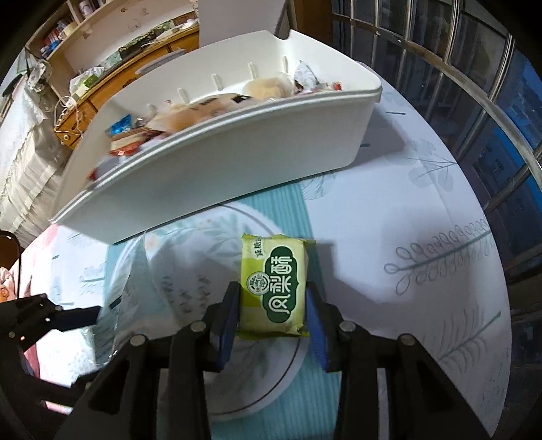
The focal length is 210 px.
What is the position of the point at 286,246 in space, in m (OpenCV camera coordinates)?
(0.009, 0.008, 0.123)

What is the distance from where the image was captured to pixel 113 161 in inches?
4.61

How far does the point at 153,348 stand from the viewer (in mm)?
64

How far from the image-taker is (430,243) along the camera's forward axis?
139 mm

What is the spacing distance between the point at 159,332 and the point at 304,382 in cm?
10.8

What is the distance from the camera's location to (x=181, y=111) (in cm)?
15.9

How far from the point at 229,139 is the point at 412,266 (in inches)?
6.38

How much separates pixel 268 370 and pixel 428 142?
28.7 centimetres

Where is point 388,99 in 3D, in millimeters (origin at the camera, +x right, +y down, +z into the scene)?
(169, -193, 216)

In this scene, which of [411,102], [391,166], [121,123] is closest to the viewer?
[391,166]

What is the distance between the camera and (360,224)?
156 mm

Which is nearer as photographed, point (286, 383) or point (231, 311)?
point (231, 311)

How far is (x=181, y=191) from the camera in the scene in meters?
0.147

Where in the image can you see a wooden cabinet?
[135, 64]

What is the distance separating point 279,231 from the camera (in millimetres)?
165

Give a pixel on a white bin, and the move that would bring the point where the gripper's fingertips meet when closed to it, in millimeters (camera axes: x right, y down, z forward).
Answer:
(236, 152), offset (-24, -89, -3)

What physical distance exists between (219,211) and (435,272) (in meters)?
0.197

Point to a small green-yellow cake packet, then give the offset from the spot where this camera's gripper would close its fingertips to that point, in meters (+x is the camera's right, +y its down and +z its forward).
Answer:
[274,281], offset (0.001, -0.009, -0.016)

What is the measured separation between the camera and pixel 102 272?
7.14 inches

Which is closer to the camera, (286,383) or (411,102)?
(286,383)
